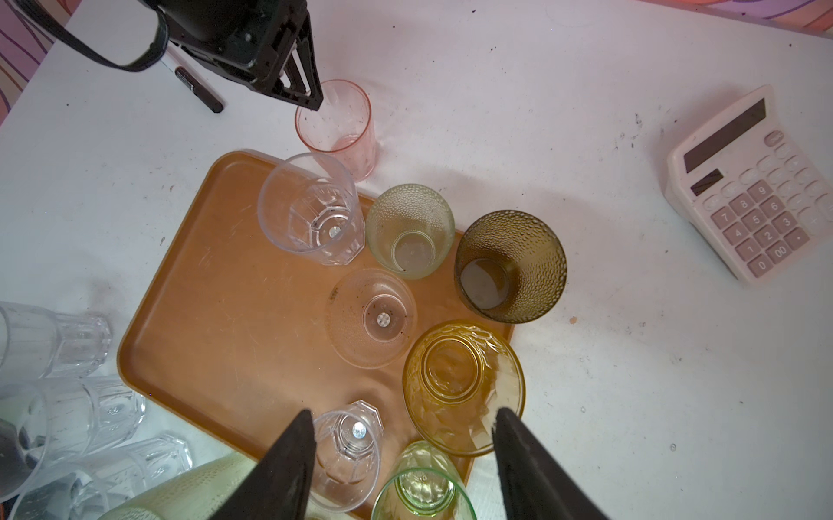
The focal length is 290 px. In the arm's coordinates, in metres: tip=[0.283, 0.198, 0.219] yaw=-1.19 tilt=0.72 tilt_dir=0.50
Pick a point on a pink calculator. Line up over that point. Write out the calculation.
Pink calculator: pixel (730, 203)
Where the gripper would land: (413, 378)
Gap right in the image ≈ 0.297 m
Gap up in the image ≈ 0.140 m
Image right, in the arm's axes = (cos(yaw), sin(yaw)) = (cos(-1.19), sin(-1.19)) = (0.372, -0.928)
Image up, in the arm's axes = (-sin(yaw), cos(yaw)) = (0.928, 0.372)
Move = gap right × image right + gap up × image up = 0.297 × (0.372, -0.928) + 0.140 × (0.928, 0.372) = (0.240, -0.224) m
New position = tip + move = (0.283, 0.198) + (0.240, -0.224) = (0.523, -0.026) m
Distance to move = √(0.240² + (-0.224)²) = 0.328 m
Lined up before the move (within 0.02 m)? 0.328 ≥ 0.02, so no
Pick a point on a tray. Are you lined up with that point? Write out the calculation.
Tray: pixel (227, 352)
Where the gripper would land: (413, 378)
Gap right in the image ≈ -0.203 m
Gap up in the image ≈ 0.013 m
Image right, in the arm's axes = (cos(yaw), sin(yaw)) = (cos(-1.19), sin(-1.19)) = (0.372, -0.928)
Image up, in the arm's axes = (-sin(yaw), cos(yaw)) = (0.928, 0.372)
Move = gap right × image right + gap up × image up = -0.203 × (0.372, -0.928) + 0.013 × (0.928, 0.372) = (-0.063, 0.193) m
New position = tip + move = (0.283, 0.198) + (-0.063, 0.193) = (0.220, 0.391) m
Distance to move = √((-0.063)² + 0.193²) = 0.203 m
Lined up (within 0.02 m)? 0.203 ≥ 0.02, so no
